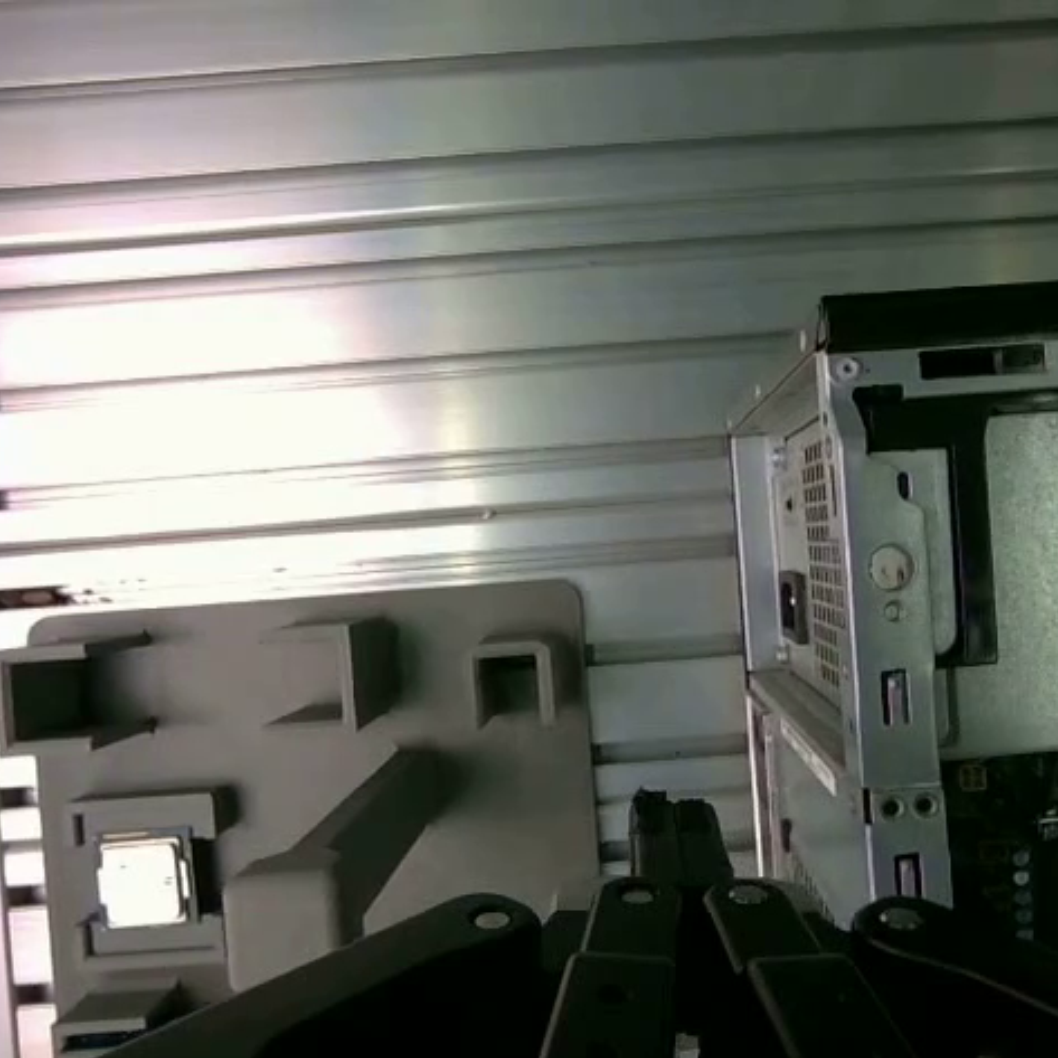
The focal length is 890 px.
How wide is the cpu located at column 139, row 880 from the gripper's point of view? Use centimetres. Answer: 3.4 cm.
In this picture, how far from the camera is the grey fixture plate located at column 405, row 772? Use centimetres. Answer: 31.5 cm.
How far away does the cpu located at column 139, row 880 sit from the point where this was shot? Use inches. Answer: 13.1 in.
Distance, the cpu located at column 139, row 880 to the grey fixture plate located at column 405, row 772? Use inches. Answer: 4.6 in.
